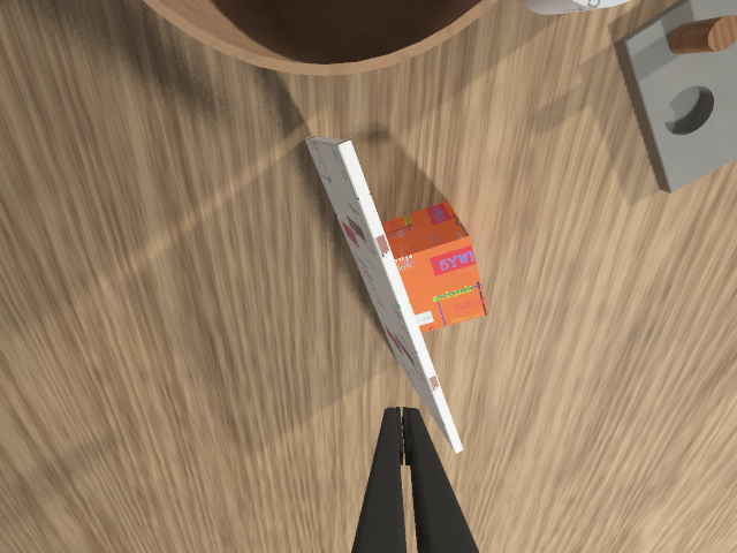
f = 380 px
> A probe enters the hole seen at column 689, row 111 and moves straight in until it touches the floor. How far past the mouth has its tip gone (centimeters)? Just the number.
0.7
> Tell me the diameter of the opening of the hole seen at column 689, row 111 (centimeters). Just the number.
2.1
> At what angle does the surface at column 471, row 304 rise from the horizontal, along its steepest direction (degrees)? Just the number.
0
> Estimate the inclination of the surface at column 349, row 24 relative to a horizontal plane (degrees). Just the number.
0
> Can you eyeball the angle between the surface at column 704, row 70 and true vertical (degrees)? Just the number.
90
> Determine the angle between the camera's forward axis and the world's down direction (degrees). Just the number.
28
